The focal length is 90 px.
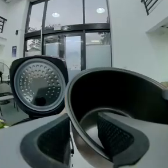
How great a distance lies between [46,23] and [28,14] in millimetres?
1245

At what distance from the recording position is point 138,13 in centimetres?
203.5

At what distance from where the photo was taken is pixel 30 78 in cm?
32.7

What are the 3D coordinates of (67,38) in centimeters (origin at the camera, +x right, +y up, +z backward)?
(-60.6, 163.5, -276.6)

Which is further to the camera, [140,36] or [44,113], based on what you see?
[140,36]

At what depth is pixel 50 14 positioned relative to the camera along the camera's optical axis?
104.32 inches

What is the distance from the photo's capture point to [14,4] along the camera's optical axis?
235.8 cm

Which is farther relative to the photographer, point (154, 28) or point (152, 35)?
point (152, 35)

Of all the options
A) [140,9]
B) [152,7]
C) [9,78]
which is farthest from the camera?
[140,9]

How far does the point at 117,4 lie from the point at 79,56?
2306 millimetres

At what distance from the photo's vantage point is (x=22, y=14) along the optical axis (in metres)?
2.447

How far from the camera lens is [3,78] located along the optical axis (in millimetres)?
2741

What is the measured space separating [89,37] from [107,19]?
95.8 cm

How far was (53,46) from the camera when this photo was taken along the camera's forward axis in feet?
9.398

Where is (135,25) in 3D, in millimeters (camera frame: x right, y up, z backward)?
(1695, 1817, -2151)

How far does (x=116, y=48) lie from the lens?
2399mm

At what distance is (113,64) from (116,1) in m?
2.258

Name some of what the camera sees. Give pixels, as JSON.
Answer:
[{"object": "pot", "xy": [129, 93]}]
